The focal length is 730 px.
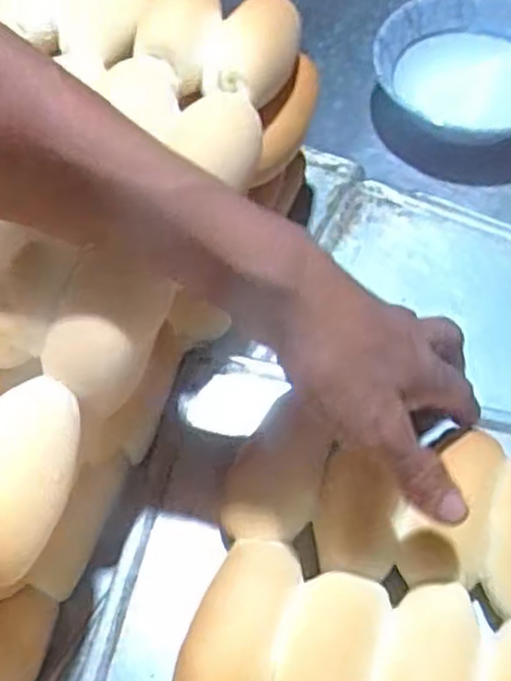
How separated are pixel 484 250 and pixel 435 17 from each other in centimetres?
20.0

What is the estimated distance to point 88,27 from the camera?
39.3 cm

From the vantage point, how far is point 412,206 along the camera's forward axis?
0.50 meters

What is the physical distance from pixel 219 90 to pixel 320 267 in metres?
0.14

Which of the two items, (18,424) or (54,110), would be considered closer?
(54,110)

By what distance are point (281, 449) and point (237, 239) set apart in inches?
6.20

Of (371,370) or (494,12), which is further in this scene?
(494,12)

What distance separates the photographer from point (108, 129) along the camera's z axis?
0.889 feet

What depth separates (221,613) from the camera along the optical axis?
34.0 centimetres

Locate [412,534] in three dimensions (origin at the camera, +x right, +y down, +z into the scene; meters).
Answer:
(0.078, 0.096, 0.361)

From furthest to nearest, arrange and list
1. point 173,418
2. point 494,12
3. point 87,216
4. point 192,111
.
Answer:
1. point 494,12
2. point 173,418
3. point 192,111
4. point 87,216

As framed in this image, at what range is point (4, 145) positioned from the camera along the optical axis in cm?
25.4

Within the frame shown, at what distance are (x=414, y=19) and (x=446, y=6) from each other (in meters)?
0.03

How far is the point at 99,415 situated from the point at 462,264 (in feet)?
0.83

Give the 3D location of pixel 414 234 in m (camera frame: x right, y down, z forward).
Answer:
(0.103, -0.068, 0.483)

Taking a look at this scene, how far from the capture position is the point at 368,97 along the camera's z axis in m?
0.57

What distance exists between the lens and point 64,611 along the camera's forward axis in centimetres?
38.3

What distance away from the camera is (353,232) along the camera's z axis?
484 millimetres

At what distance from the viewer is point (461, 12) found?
564 millimetres

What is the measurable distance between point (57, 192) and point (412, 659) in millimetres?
261

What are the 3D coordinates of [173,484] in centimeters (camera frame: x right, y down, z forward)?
(-4.5, 7.9, 39.6)

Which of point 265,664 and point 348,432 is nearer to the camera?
point 348,432

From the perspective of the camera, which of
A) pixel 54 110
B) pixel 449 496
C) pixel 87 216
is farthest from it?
pixel 449 496
